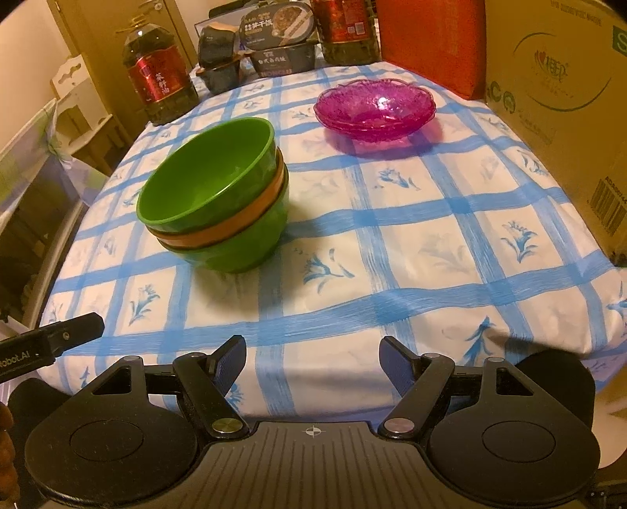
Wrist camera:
Seen from the camera, the point at x=385, y=387 lies at a depth of 22 centimeters.
In this image, the depth of the point at x=452, y=222 is roughly 29 centimeters.
Taking depth into account, the point at x=158, y=55 and the point at x=341, y=276 are 72 centimeters apart.
The distance from the camera to the point at x=102, y=382 is 7 centimeters.
In camera coordinates, the point at x=158, y=55 has a depth of 51 centimeters.
